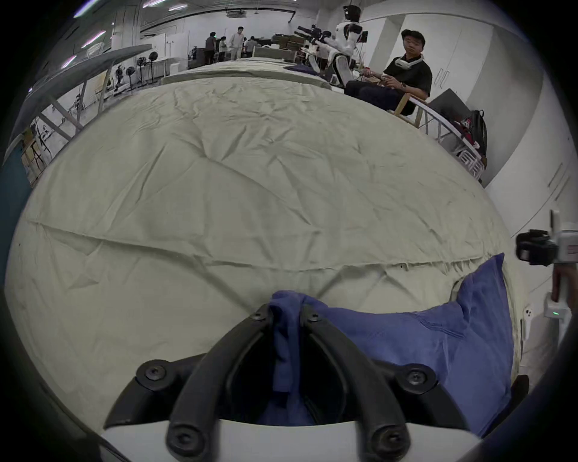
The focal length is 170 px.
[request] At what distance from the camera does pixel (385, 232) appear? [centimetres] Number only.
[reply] 15.3
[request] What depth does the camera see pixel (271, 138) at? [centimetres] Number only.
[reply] 20.1
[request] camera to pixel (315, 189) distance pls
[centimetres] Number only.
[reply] 16.2
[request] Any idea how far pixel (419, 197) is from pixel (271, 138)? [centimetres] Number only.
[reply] 23.1
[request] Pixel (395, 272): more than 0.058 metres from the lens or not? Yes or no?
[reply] Yes.
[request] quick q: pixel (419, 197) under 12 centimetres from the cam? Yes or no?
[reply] No.
